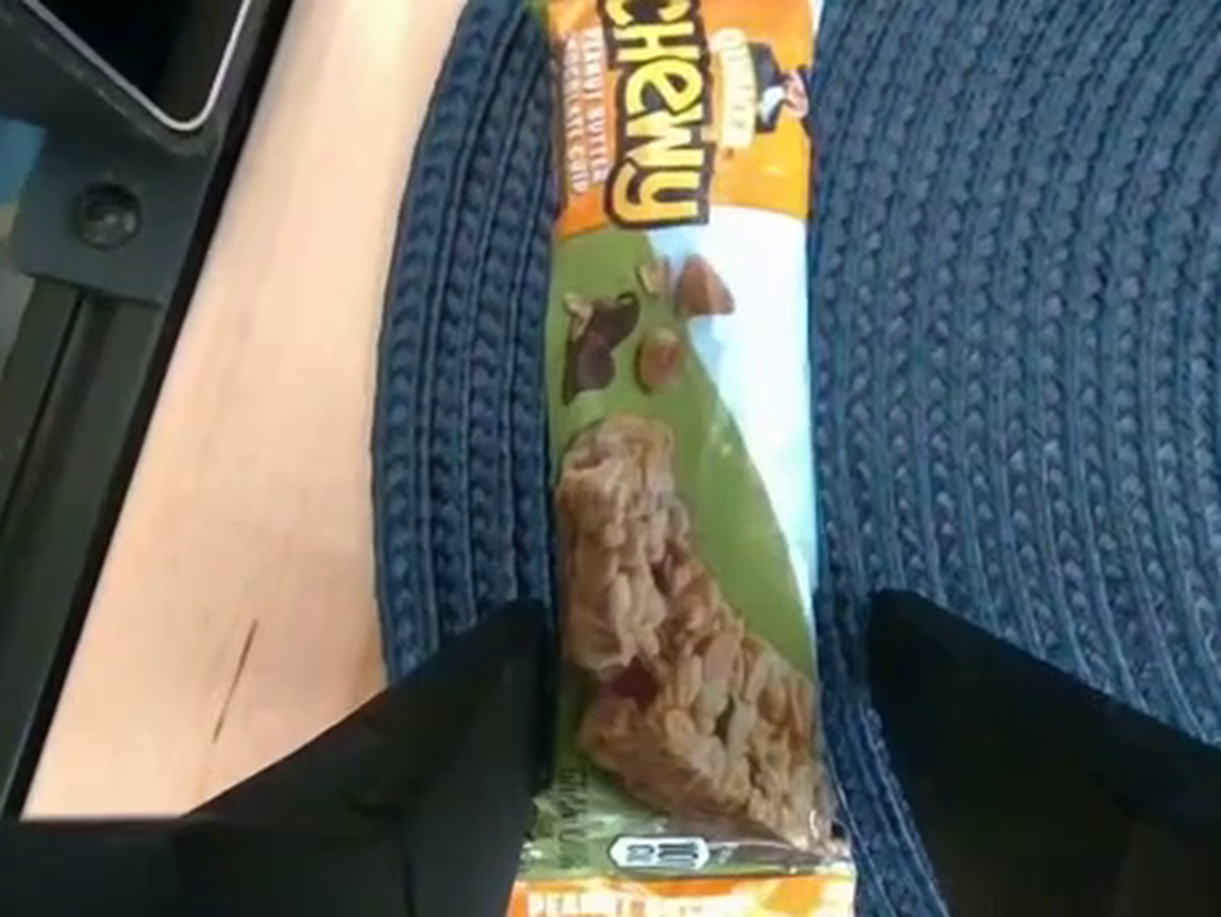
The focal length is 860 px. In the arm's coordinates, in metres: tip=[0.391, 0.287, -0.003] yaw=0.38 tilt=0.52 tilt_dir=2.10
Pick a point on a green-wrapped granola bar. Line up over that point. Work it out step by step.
Green-wrapped granola bar: at (683, 534)
Spot straight below the gripper: (714, 626)
Gap right in the picture: about -0.004 m
Gap up in the picture: about 0.009 m
Picture right, in the arm's axes = (cos(yaw), sin(yaw)) = (cos(0.38), sin(0.38)) = (0.929, 0.371)
Picture up, in the arm's axes = (-sin(yaw), cos(yaw)) = (-0.371, 0.929)
Move = gap right * picture right + gap up * picture up = -0.004 * (0.929, 0.371) + 0.009 * (-0.371, 0.929) = (-0.007, 0.007) m
Target = tip + move = (0.391, 0.287) + (-0.007, 0.007) = (0.384, 0.294) m
Distance to move = sqrt((-0.007)^2 + 0.007^2) = 0.010 m
Lined up before the move (within 0.02 m)? 0.010 < 0.02, so yes
